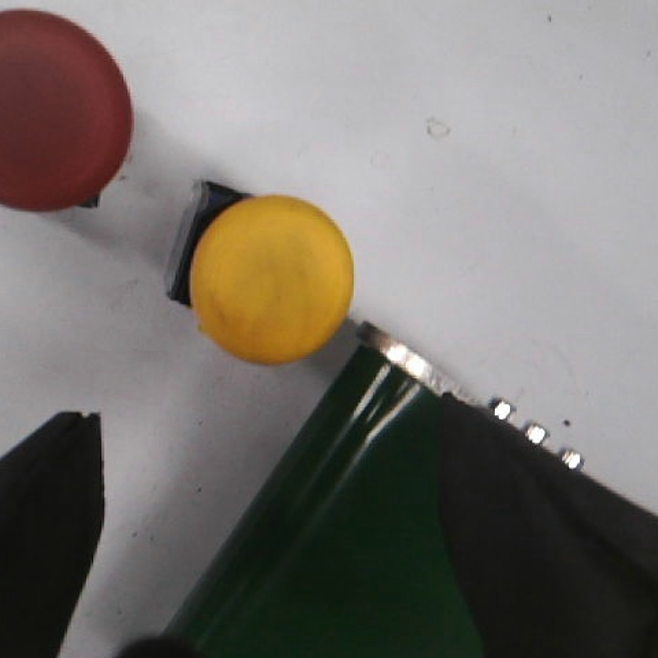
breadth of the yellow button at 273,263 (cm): 3.8
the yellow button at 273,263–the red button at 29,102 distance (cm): 6.0
